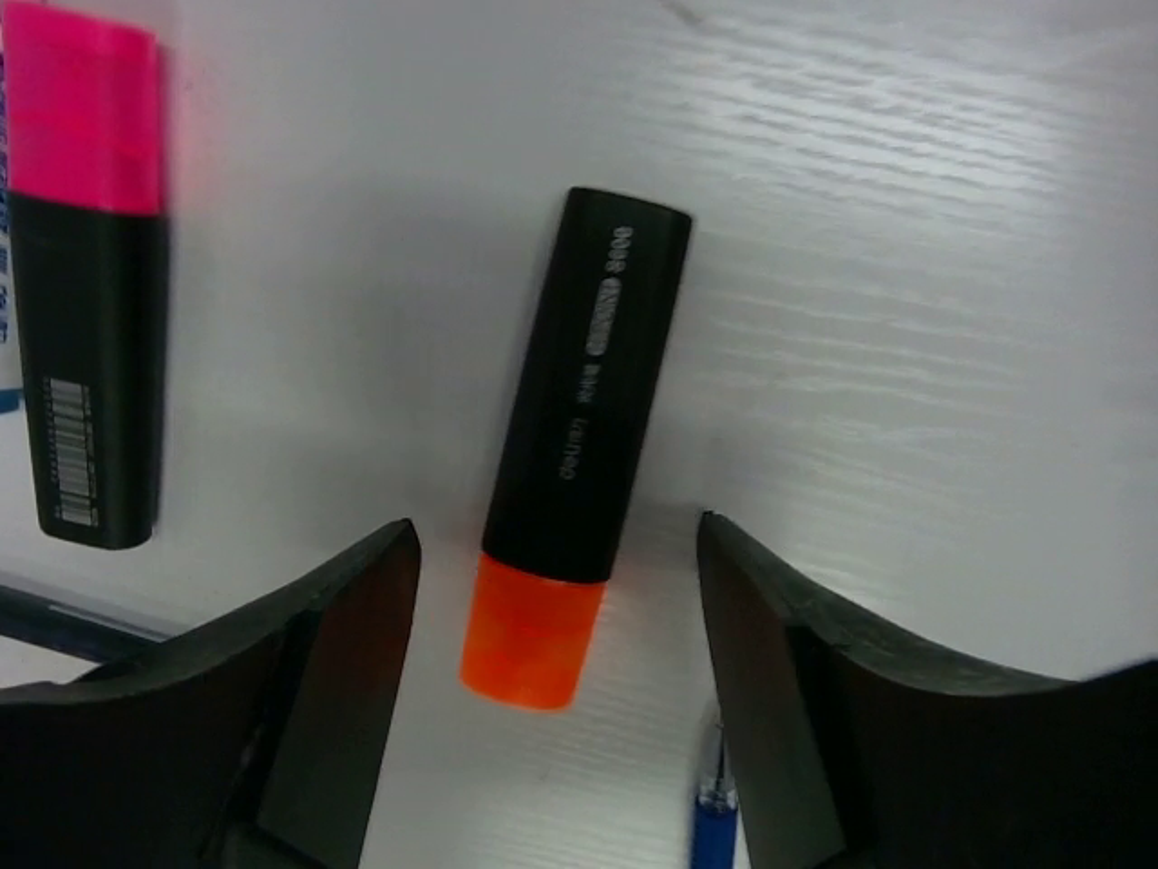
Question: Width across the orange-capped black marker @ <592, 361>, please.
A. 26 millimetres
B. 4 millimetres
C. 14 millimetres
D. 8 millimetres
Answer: A

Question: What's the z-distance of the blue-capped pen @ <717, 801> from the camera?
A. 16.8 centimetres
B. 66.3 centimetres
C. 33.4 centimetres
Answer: A

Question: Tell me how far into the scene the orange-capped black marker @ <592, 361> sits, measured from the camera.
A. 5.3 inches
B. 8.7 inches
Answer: A

